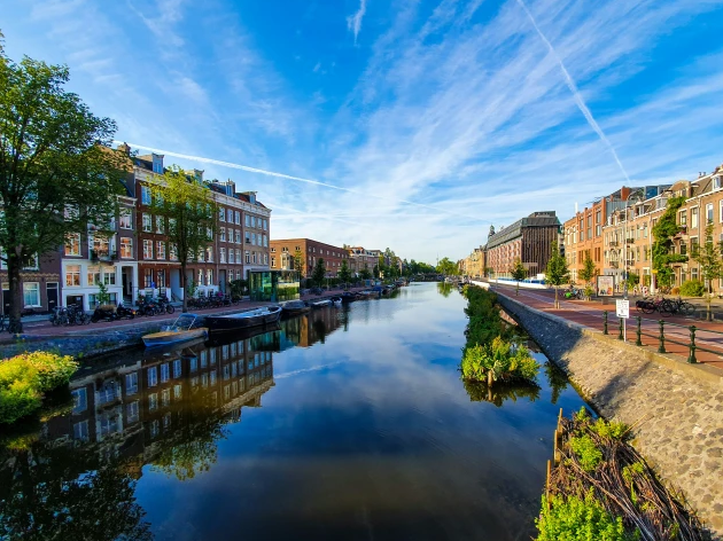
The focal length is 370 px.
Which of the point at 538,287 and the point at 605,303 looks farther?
the point at 538,287

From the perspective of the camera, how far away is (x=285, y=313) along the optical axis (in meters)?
42.1

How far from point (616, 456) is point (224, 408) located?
1225 cm

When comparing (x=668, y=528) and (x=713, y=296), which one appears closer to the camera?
(x=668, y=528)

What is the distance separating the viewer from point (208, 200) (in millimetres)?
35983

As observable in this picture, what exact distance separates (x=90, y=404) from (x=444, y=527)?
13618mm

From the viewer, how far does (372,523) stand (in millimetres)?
7138

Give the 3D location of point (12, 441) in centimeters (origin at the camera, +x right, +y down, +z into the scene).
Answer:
(-998, 493, 1088)

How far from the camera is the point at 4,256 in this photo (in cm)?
2464

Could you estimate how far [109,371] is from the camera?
1818 cm

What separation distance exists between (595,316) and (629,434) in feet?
51.6

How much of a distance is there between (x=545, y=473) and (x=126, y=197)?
124 ft

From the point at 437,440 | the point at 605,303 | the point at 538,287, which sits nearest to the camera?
the point at 437,440

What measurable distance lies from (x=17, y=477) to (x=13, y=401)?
143 inches

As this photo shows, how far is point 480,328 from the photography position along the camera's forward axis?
844 inches

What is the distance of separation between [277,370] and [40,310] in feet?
63.5

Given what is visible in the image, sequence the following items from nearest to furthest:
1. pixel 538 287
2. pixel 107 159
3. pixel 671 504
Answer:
pixel 671 504, pixel 107 159, pixel 538 287

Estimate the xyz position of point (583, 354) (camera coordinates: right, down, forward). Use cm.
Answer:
(952, 363, 1543)

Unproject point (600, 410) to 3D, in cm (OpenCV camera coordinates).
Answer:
(737, 433, 1104)

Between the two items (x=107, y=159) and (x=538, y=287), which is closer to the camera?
(x=107, y=159)

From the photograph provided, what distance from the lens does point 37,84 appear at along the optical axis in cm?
1845

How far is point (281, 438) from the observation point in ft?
36.6

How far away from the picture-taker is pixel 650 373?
10.1m
